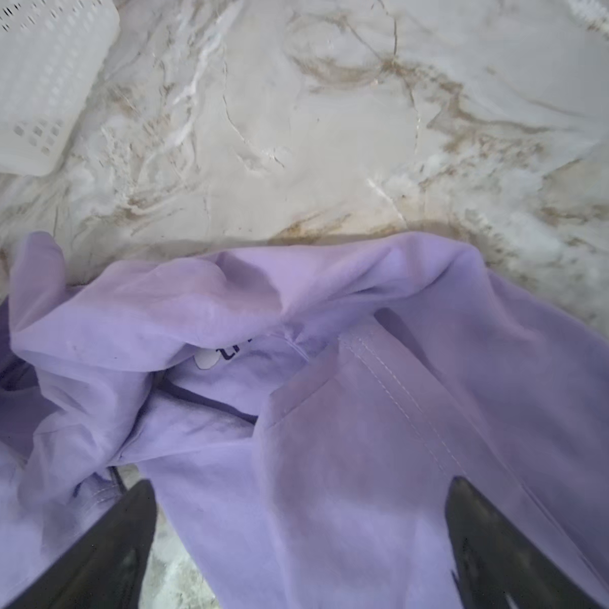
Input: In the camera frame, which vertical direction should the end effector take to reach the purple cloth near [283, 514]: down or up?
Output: Down.
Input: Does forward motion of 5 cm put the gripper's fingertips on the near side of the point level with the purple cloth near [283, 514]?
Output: No.
